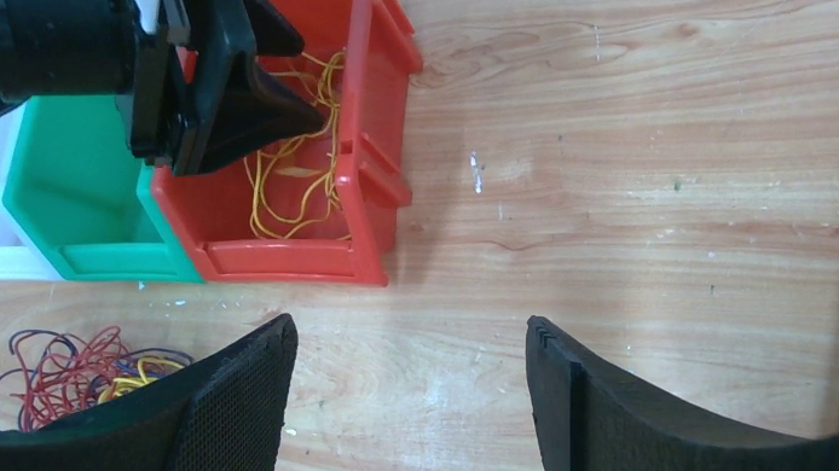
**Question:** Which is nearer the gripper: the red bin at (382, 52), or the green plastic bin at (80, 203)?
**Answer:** the red bin

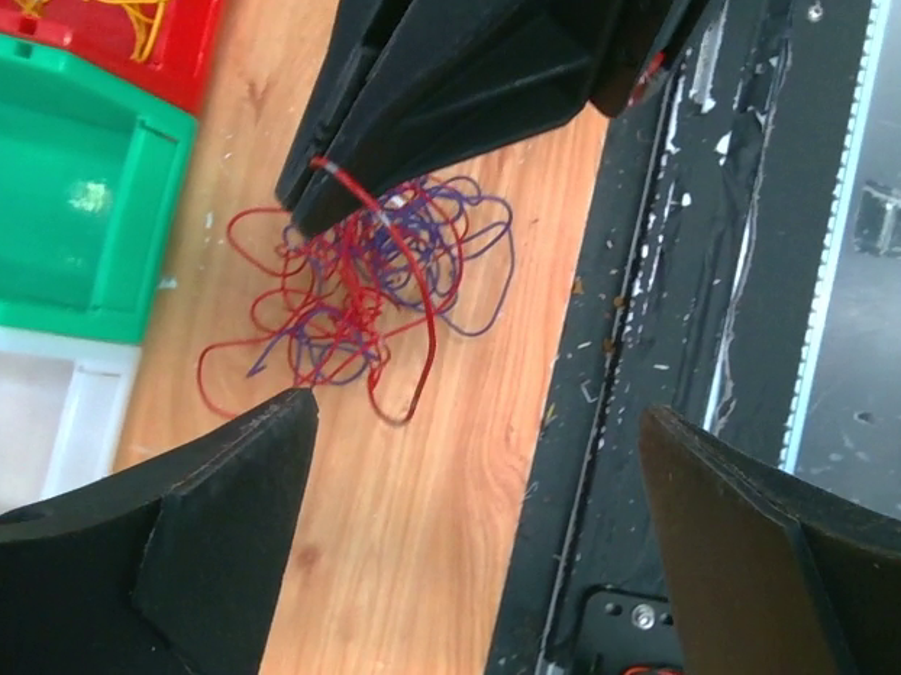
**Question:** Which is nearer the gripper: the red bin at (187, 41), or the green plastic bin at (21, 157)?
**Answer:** the red bin

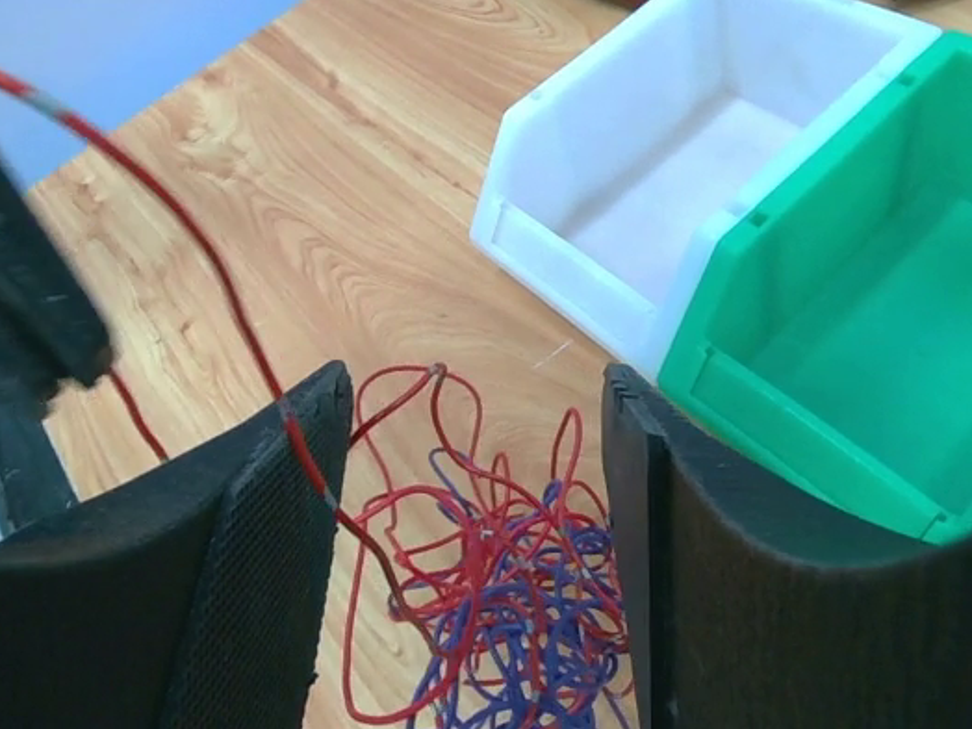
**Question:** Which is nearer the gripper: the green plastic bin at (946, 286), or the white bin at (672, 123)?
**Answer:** the green plastic bin

